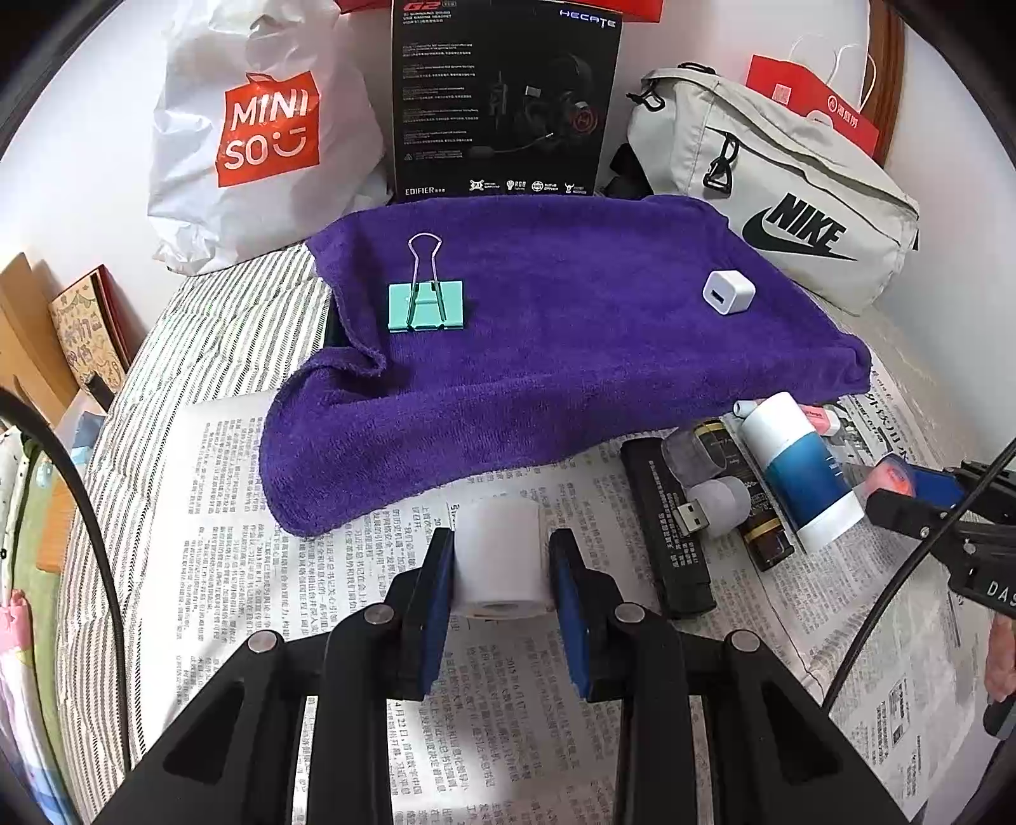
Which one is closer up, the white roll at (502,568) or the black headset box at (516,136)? The white roll
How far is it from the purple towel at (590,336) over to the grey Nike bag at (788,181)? 30.7 cm
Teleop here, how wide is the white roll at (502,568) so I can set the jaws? 2.5 cm
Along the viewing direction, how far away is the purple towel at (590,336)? 21.0 cm
